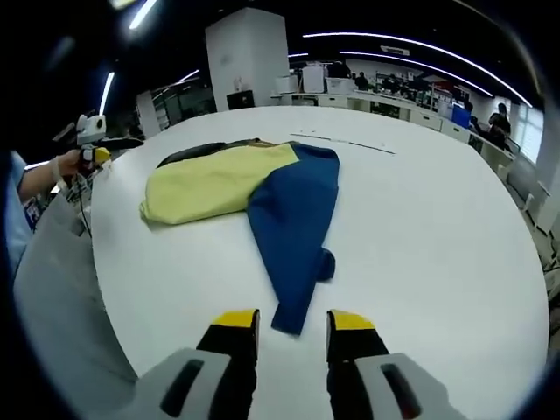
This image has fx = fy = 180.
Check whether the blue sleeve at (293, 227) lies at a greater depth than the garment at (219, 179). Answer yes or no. No
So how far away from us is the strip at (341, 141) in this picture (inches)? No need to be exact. 16 in
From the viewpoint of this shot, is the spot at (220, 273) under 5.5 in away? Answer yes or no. No
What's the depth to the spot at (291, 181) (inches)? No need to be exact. 9 in
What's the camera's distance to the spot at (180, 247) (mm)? 204 mm
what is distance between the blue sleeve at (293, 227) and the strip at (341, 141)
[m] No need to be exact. 0.33 m
